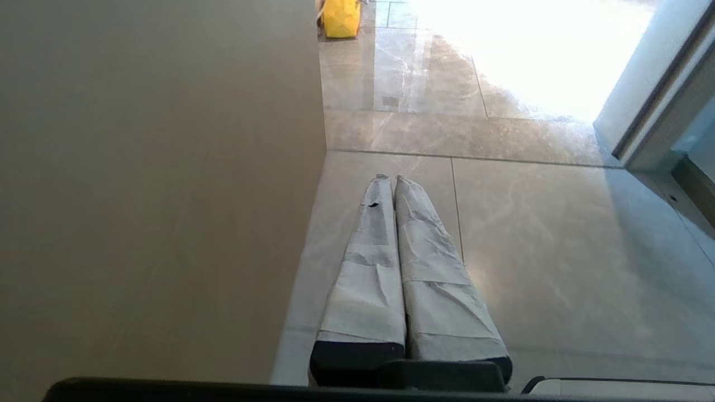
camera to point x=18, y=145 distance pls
Close to 19.5 cm.
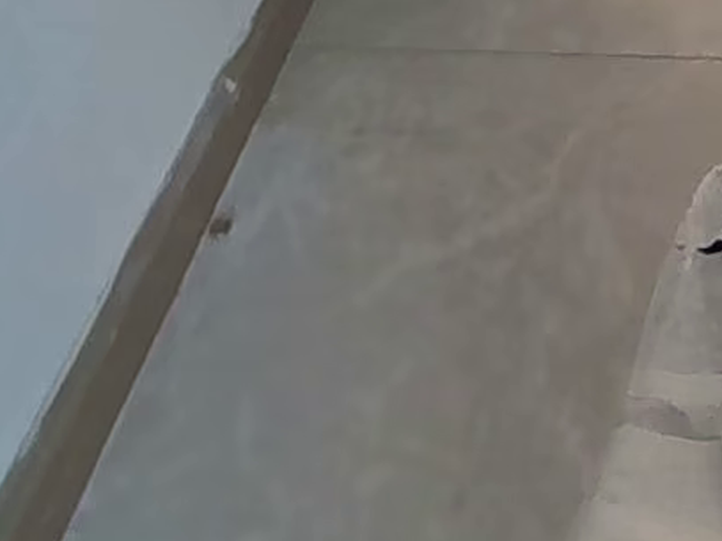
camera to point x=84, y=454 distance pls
Close to 96.4 cm.
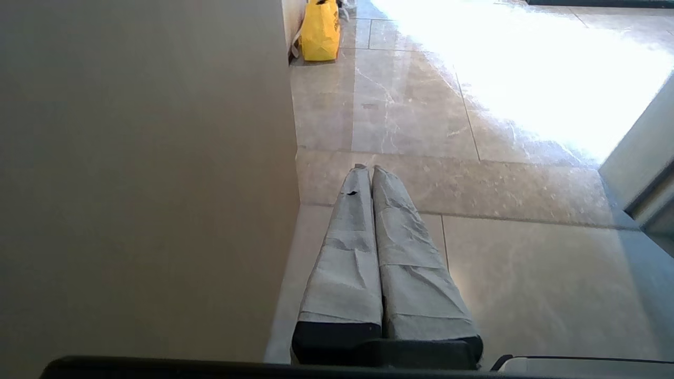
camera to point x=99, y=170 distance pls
Close to 23.3 cm.
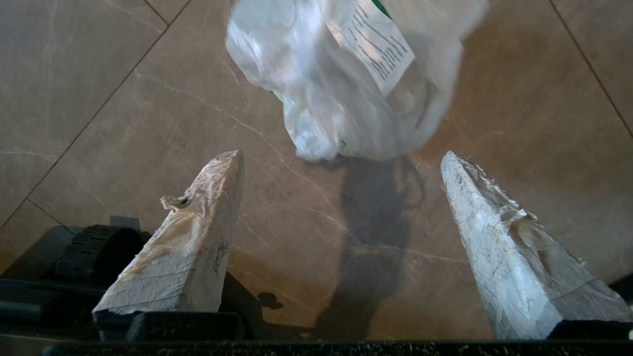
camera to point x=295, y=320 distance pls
Close to 64.3 cm.
